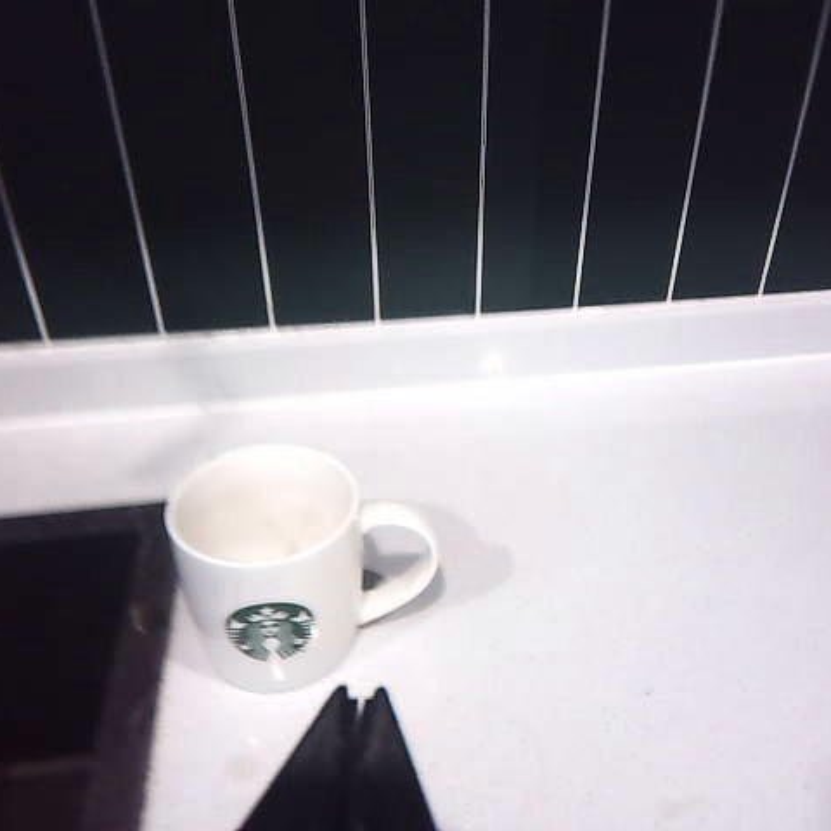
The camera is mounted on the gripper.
| closest between the sink and the mug | The mug. |
| the mug width (real) | 9.6 centimetres. |
